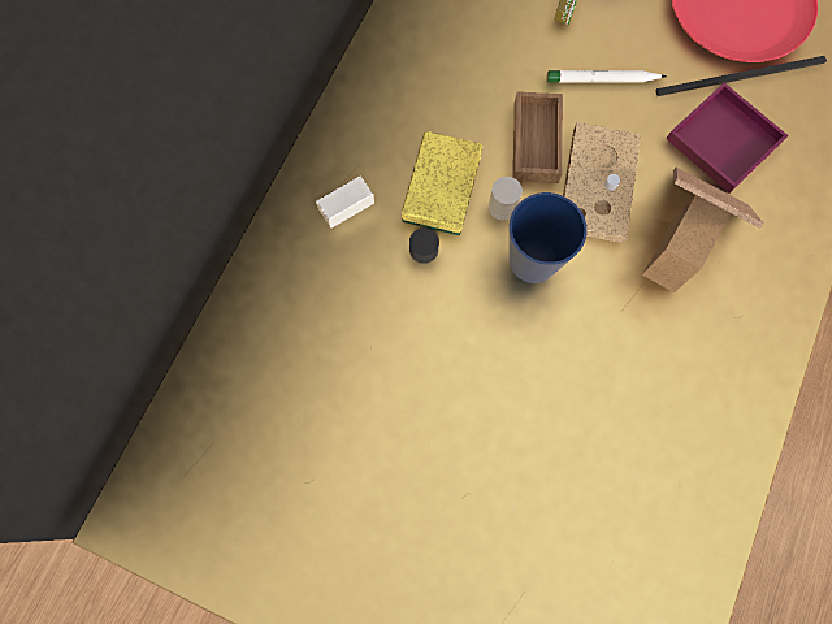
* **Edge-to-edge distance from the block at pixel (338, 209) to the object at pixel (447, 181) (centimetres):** 4
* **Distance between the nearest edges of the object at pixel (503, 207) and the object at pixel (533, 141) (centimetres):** 2
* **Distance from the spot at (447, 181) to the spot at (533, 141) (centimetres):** 13
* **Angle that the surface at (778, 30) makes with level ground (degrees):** 0
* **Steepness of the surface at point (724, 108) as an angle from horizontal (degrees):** 1
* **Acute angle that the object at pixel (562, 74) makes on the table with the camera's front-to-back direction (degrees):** 90
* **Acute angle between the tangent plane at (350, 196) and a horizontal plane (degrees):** 1
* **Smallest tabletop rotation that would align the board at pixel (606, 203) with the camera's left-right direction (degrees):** 78
